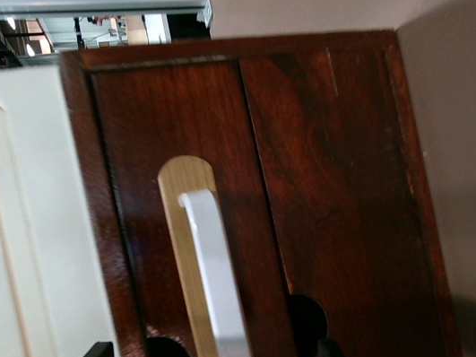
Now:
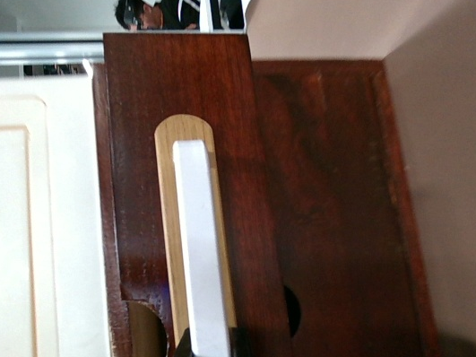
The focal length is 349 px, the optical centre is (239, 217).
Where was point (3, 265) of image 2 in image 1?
out of view
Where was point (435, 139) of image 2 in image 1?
[462, 126]
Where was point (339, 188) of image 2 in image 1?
[357, 183]
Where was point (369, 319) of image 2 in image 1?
[393, 318]
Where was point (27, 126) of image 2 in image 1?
out of view
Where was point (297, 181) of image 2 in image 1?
[312, 180]
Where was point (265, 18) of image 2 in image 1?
out of view
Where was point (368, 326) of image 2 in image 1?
[392, 324]
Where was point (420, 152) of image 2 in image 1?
[443, 138]
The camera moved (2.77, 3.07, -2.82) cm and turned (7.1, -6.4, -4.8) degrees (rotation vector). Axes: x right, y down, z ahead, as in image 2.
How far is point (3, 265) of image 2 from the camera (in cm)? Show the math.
In image 1: out of view, so can't triangulate
Estimated depth ≈ 19.9 cm
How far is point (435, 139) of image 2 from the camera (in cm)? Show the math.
In image 1: (462, 126)
Lens distortion: small
Corrected for the turn = (462, 126) rotated by (-7.1, 6.4, 4.8) degrees = (521, 187)
Shift in x = 521 - 435 = 86 px
Pixels from centre = 521 - 239 = 282 px
Depth = (focal length · move right - pixels from centre · move ahead) / shift = (349 · 2.77 - 282 · (-2.82)) / 86 = (966.73 - (-795.24)) / 86 = 1761.97 / 86 = 20.5 cm
